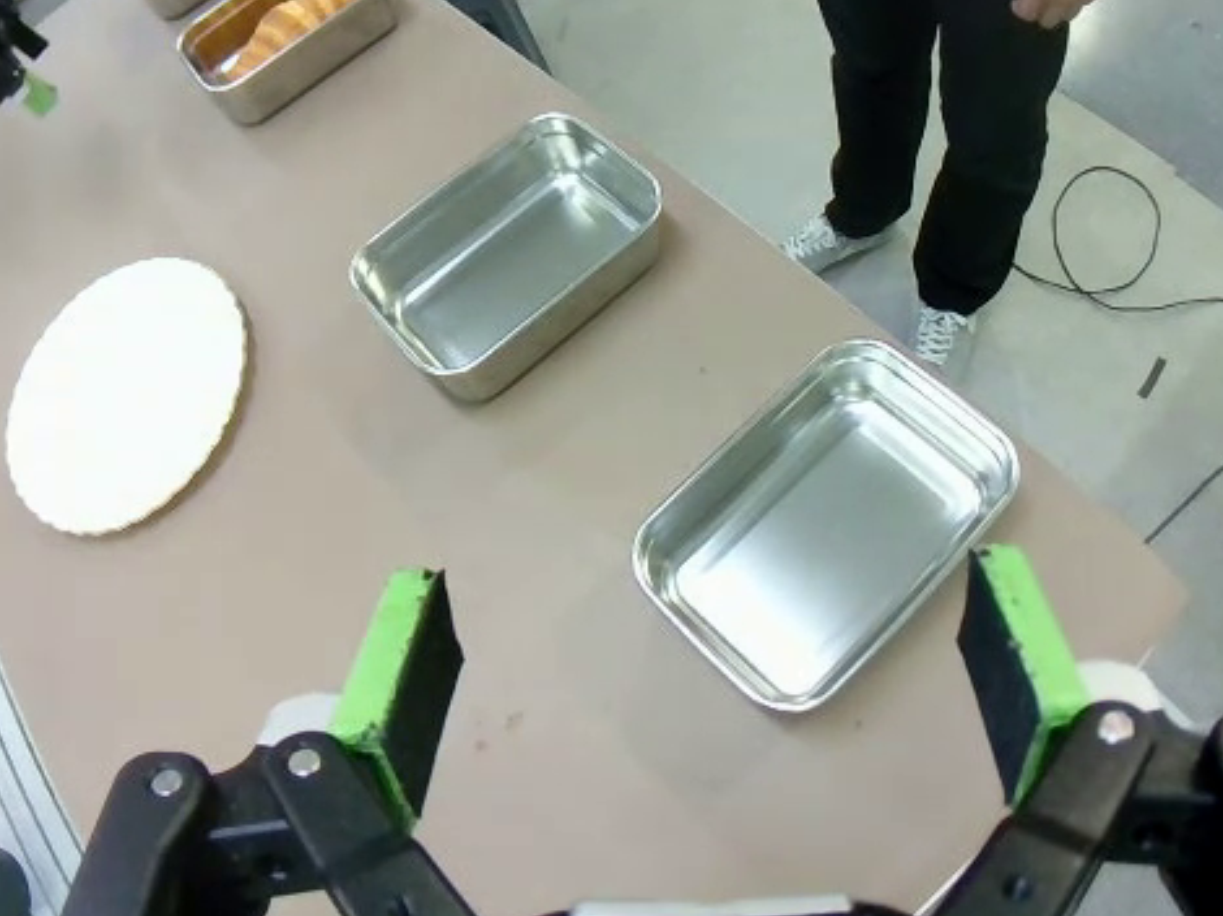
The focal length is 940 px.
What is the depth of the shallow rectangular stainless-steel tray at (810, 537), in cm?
49.2
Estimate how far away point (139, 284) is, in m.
0.655
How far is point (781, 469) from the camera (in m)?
0.521
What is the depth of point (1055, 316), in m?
1.529
